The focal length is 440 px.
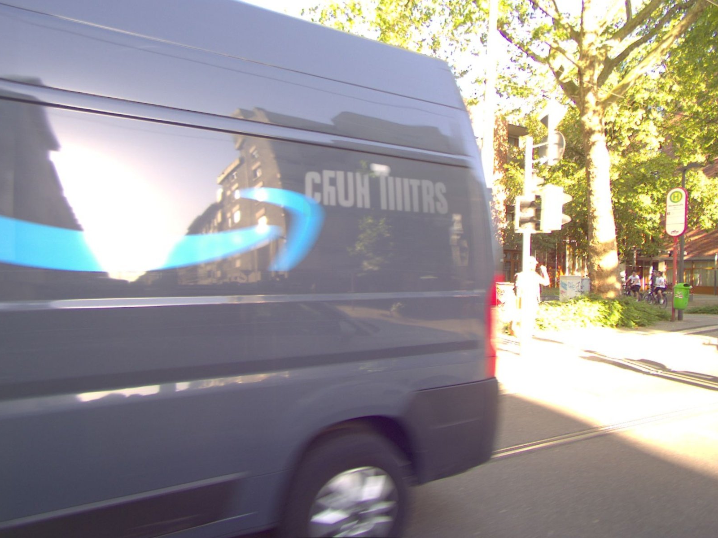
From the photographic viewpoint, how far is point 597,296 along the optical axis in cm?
1252

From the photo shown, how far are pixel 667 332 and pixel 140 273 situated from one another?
1183 centimetres

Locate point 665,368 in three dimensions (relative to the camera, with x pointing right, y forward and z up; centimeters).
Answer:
(501, 735, -157)

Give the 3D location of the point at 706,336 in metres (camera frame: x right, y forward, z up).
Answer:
(7.79, 10.08, -1.45)

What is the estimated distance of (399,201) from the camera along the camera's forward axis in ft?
7.23

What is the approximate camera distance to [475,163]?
8.15ft

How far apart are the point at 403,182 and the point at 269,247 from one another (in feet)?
2.61

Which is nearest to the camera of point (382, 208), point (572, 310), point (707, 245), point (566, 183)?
point (382, 208)

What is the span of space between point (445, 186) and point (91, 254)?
166cm

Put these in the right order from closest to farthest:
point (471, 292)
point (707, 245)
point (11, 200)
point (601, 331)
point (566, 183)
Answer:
point (11, 200)
point (471, 292)
point (601, 331)
point (566, 183)
point (707, 245)

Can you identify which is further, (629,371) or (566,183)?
(566,183)

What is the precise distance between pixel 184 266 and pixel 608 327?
38.8ft

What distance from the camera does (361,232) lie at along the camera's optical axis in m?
2.09

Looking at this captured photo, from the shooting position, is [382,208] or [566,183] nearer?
[382,208]

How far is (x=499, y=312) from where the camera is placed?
8.30 ft

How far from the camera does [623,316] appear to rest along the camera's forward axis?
1200cm

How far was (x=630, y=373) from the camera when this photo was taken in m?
7.00

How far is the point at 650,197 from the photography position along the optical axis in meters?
28.7

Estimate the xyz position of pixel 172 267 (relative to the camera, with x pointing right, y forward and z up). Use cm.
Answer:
(-71, 166, 1)

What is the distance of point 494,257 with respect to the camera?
2522 millimetres

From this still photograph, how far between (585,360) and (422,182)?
669 cm

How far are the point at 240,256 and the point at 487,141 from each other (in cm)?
163

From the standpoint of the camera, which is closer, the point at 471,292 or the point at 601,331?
the point at 471,292
